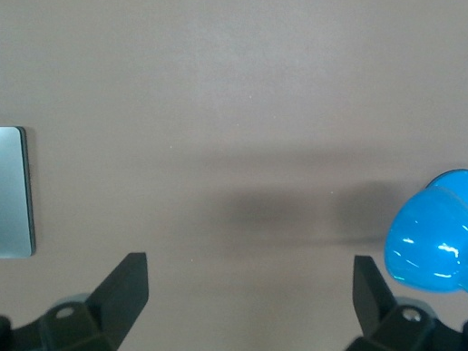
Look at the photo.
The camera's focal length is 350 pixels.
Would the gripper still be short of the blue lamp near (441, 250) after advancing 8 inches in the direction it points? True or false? false
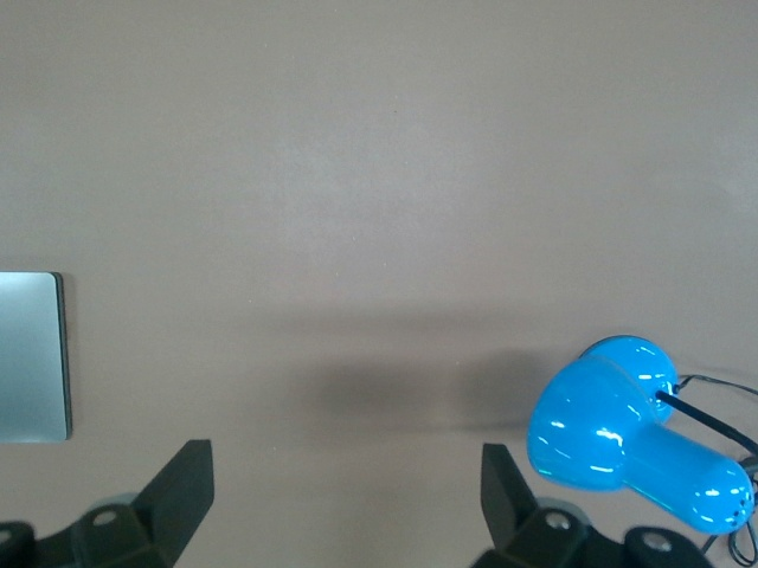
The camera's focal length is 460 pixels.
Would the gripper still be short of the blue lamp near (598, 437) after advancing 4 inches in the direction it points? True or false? true
